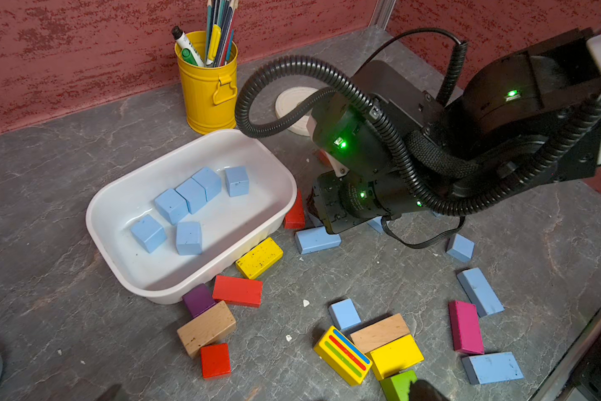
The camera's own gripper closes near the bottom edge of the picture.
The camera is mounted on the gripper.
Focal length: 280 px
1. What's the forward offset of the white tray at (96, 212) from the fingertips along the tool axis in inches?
Approx. 9.9 in.
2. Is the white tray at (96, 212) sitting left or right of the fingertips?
Looks like left.
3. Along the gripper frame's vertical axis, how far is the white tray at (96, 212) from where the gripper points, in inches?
Move the gripper 1.6 in down.
